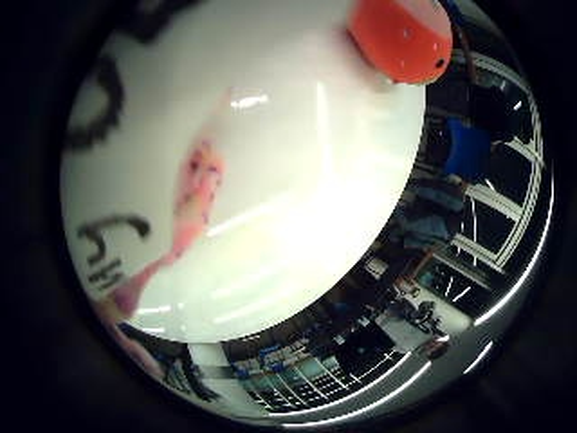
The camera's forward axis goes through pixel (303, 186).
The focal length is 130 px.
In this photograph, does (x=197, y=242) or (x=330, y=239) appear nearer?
(x=197, y=242)

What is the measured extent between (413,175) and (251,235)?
2712mm

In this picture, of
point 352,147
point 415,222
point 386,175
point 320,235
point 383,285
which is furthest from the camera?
point 415,222

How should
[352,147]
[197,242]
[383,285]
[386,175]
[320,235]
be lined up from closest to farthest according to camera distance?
[197,242], [352,147], [320,235], [386,175], [383,285]

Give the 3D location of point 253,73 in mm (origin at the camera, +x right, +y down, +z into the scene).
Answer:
(-34, -71, 68)

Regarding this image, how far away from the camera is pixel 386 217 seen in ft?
0.848

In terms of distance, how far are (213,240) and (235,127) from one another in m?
0.088

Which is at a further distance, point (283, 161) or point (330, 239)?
point (330, 239)

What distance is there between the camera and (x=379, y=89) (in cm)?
13.0

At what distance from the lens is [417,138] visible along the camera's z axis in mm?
235

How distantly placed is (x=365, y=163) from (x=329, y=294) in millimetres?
1505

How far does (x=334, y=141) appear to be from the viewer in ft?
0.394

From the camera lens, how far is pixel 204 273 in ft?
0.300

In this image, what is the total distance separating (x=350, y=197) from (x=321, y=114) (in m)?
0.103

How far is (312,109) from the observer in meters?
0.098

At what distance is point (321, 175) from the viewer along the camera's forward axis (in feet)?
0.412

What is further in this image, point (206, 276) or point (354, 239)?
point (354, 239)

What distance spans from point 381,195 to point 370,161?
8.2cm

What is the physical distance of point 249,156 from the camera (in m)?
0.087

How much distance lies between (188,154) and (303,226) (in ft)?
0.385

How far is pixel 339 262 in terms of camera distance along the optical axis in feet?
0.699

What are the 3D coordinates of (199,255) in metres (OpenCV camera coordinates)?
(-0.090, 0.061, 0.085)

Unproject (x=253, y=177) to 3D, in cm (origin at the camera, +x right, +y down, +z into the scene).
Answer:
(-3.7, -0.4, 9.3)
